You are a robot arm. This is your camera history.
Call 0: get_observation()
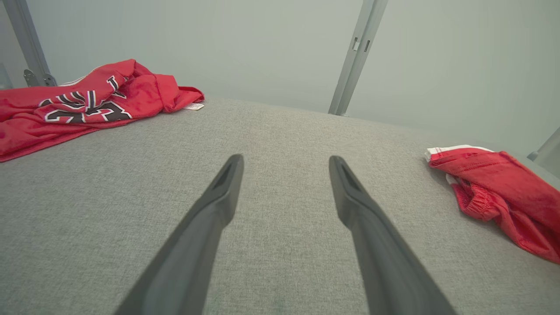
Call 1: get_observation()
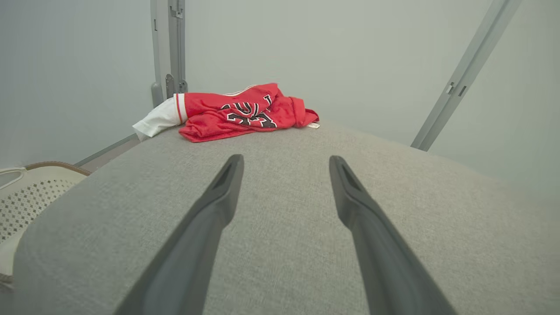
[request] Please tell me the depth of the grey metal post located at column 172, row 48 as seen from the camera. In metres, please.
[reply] 0.828 meters
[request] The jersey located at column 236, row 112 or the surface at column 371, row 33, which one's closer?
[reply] the jersey located at column 236, row 112
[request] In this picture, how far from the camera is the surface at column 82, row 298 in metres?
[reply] 0.169 meters
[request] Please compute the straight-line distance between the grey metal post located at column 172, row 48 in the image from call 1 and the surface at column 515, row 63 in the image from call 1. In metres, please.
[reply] 1.171 meters
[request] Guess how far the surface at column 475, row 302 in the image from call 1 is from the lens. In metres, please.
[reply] 0.209 meters
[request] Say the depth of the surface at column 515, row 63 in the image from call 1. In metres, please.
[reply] 0.613 meters
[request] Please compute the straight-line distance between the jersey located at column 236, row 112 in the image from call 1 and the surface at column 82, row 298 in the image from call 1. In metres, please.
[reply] 0.311 meters
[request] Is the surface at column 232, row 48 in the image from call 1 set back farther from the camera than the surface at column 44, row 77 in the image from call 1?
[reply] yes
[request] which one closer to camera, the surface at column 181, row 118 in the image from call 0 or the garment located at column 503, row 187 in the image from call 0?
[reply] the garment located at column 503, row 187 in the image from call 0
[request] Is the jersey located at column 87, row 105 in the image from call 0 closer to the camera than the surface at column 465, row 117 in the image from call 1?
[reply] yes
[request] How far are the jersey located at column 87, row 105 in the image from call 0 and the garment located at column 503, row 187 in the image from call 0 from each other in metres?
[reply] 0.540 meters
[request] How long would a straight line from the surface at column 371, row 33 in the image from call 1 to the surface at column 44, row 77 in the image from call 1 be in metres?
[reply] 0.909 meters
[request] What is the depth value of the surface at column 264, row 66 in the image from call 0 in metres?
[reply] 0.705 meters
